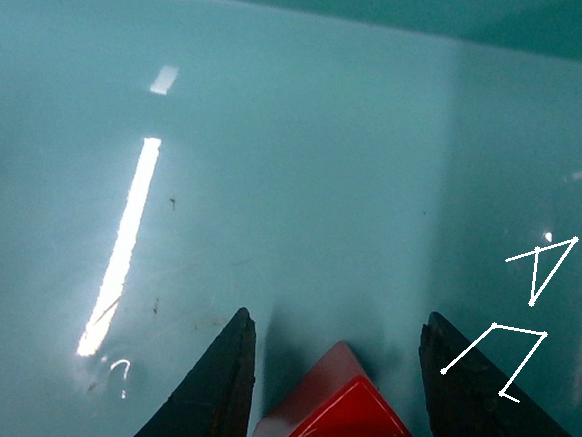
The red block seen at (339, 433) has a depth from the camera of 7 cm.
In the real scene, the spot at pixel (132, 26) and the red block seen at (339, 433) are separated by 11 cm, point to point.
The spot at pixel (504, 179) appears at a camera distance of 12 cm.
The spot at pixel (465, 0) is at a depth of 10 cm.
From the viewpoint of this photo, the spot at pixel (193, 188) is 12 cm away.
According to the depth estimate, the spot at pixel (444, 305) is 11 cm from the camera.
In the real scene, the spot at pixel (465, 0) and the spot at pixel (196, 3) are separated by 7 cm, point to point.
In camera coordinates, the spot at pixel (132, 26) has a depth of 12 cm.
